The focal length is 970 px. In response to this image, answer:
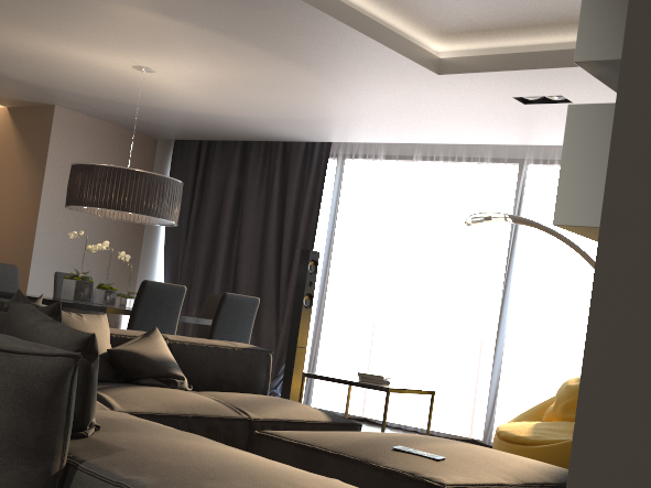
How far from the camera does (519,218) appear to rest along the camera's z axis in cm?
667

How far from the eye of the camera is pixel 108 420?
3.22m

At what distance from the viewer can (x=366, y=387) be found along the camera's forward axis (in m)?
5.09

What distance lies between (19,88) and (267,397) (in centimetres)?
492

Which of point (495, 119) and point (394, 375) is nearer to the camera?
point (495, 119)

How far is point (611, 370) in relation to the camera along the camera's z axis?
0.59 meters

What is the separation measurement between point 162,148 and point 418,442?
7.06m

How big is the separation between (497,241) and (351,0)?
3370 millimetres

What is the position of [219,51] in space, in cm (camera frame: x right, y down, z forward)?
(-68, -125, 637)

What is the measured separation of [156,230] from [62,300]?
3.68m

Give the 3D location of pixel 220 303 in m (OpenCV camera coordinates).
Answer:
(-0.71, 0.40, 6.57)

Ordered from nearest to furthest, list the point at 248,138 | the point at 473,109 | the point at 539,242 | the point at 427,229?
the point at 473,109 < the point at 539,242 < the point at 427,229 < the point at 248,138

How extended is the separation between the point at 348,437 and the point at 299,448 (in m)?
0.20

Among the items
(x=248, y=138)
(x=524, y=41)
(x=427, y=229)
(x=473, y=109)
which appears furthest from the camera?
(x=248, y=138)

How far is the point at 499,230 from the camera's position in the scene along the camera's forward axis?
8364 millimetres

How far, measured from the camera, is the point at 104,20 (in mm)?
6058

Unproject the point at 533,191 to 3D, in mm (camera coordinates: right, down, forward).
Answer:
(1777, -449, 8228)

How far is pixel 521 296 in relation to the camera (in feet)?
26.8

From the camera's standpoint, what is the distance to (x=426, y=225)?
8716mm

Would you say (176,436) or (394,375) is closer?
(176,436)

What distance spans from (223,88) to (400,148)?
221cm

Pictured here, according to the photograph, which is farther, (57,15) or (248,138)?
(248,138)

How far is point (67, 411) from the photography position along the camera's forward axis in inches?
102
